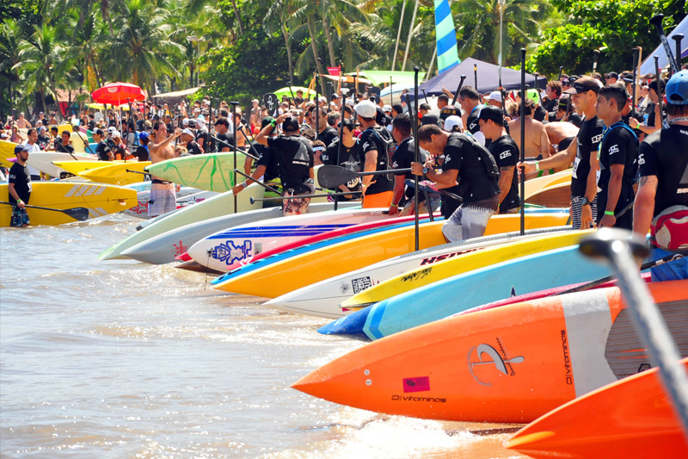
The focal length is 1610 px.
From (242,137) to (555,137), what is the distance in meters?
13.4

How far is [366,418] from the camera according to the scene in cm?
986

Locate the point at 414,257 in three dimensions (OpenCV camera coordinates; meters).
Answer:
(0.65, 0.26, 14.73)

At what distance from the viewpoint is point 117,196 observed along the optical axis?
111 feet

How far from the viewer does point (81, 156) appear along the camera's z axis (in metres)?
43.5

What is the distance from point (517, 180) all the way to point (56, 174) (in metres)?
27.0

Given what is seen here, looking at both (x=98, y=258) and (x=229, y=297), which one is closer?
(x=229, y=297)

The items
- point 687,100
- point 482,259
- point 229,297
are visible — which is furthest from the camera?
point 229,297

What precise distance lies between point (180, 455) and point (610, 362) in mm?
2414

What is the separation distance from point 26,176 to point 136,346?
2084 centimetres

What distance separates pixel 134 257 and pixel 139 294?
375 centimetres

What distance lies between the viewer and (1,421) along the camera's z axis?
10195mm

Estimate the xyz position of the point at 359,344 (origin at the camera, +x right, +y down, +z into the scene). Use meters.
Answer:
(0.13, 0.96, 13.38)

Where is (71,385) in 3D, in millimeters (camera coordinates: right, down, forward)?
(-1981, 1133, 11711)

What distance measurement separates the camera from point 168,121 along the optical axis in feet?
183

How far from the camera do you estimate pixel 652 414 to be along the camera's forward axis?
22.0ft

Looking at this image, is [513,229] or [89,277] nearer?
[513,229]

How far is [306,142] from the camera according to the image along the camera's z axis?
20.8 meters

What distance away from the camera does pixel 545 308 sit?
355 inches

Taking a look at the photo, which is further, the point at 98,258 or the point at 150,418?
the point at 98,258

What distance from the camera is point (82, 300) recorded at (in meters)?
19.5

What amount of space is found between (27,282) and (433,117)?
22.9 feet

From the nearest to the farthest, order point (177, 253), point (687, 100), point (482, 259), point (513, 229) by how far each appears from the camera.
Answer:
point (687, 100)
point (482, 259)
point (513, 229)
point (177, 253)
